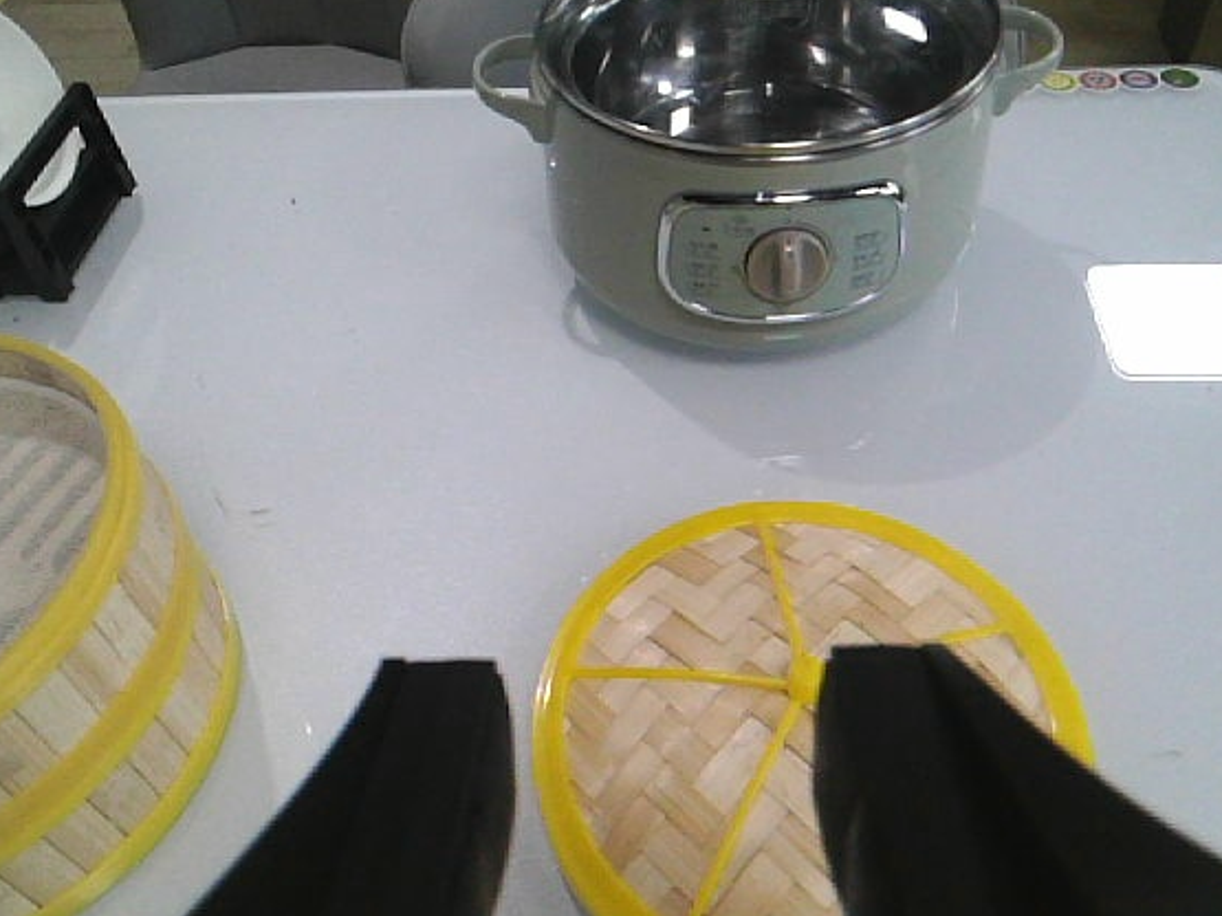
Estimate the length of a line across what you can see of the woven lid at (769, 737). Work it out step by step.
Real span ≈ 22.1 cm
Edge pixels: (588, 911), (960, 555)
Span in pixels = √((960 − 588)² + (911 − 555)²) = 515 px
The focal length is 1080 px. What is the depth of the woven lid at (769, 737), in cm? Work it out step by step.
Distance from the camera = focal length × real span ÷ span in pixels = 1080 × 22.1 ÷ 515 = 46.3 cm
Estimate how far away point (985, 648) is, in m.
0.452
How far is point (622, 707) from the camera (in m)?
0.440
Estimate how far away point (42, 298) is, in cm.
66.4
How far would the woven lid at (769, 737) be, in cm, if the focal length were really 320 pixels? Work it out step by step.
Distance from the camera = focal length × real span ÷ span in pixels = 320 × 22.1 ÷ 515 = 13.7 cm
